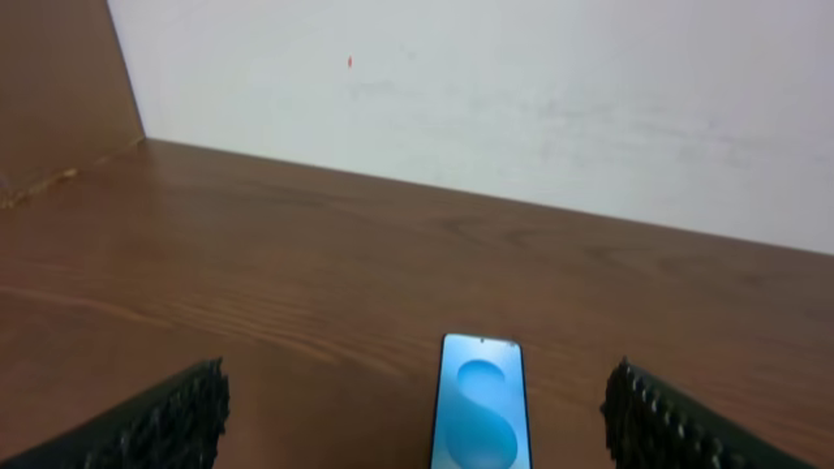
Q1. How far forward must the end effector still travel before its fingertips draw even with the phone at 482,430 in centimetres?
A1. 15.5 centimeters.

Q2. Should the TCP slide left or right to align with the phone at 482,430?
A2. Right.

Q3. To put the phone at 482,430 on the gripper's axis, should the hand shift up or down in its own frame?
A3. Down.

